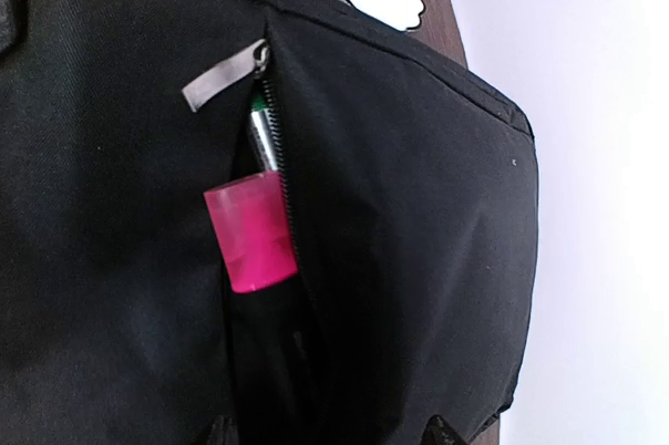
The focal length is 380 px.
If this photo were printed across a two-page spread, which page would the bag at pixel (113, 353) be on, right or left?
Left.

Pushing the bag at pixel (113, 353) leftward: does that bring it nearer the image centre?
No.

